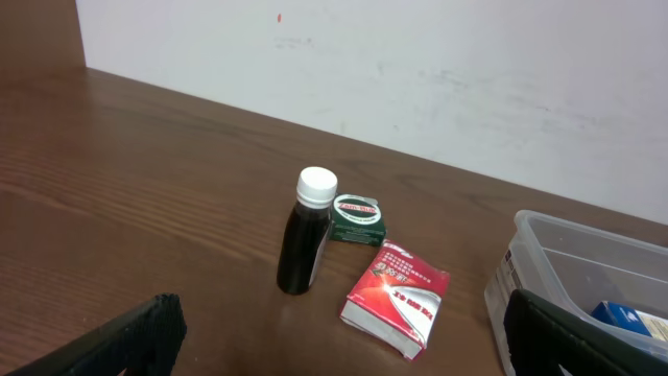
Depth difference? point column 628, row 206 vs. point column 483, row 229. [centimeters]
around 13.9cm
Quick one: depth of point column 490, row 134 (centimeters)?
around 58.1cm
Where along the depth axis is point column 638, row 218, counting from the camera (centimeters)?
around 61.3cm
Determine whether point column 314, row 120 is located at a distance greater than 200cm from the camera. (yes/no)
no
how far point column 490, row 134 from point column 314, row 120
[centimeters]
around 30.8cm
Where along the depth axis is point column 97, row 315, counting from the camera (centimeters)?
around 24.6cm
